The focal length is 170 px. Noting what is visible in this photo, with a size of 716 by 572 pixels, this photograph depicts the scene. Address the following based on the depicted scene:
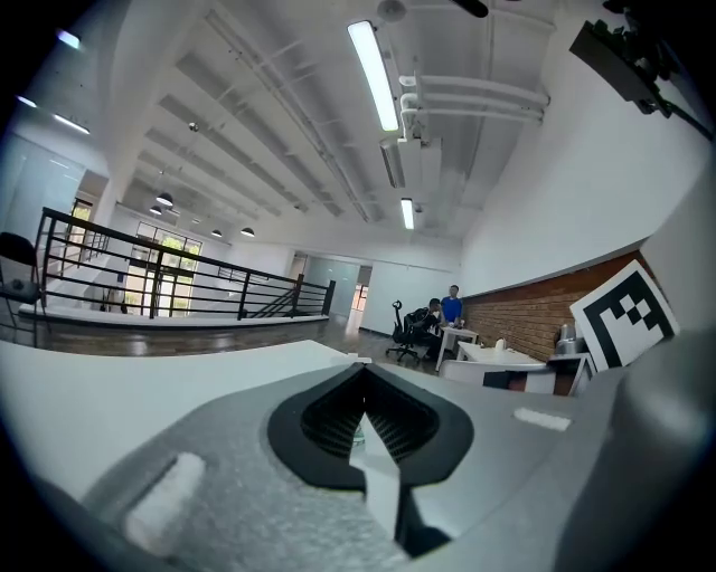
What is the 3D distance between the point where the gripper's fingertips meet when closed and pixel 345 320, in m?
5.095

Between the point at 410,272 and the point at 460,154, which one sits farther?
the point at 410,272

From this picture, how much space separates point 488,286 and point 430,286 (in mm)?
2179

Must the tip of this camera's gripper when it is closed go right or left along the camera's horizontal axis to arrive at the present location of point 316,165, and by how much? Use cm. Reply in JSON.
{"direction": "left", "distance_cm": 99.1}

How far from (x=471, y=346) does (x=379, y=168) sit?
10.705 feet

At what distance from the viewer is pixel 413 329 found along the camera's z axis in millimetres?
2793

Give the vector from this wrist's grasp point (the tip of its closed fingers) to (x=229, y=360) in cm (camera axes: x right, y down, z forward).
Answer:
(-34.0, 14.8, 23.7)

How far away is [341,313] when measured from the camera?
5126mm

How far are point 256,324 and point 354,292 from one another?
2.973 metres

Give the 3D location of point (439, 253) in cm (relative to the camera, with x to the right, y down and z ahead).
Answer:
(220.0, -80.6, 440.1)

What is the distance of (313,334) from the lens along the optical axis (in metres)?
3.227

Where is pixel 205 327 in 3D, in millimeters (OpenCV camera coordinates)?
(-2225, 665, 1889)

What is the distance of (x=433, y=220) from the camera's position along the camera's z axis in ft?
13.134

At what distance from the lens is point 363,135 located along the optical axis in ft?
7.219

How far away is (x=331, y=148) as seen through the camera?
2409mm

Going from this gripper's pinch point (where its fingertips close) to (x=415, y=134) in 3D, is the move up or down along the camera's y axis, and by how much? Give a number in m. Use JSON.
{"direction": "up", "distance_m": 1.753}

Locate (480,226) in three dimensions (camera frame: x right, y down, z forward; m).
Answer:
(2.339, -1.085, 2.784)

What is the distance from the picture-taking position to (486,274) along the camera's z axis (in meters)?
2.315

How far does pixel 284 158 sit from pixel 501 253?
4.341 metres

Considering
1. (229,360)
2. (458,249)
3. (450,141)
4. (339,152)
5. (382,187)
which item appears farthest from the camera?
(458,249)

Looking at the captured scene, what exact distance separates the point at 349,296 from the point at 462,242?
360.7cm

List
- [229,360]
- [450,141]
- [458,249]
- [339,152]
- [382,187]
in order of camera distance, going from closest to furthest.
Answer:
1. [229,360]
2. [450,141]
3. [339,152]
4. [382,187]
5. [458,249]

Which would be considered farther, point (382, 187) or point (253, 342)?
point (382, 187)

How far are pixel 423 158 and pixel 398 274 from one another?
10.690ft

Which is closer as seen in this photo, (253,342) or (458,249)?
(253,342)

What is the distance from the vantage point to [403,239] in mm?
4774

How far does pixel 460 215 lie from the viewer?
329.2cm
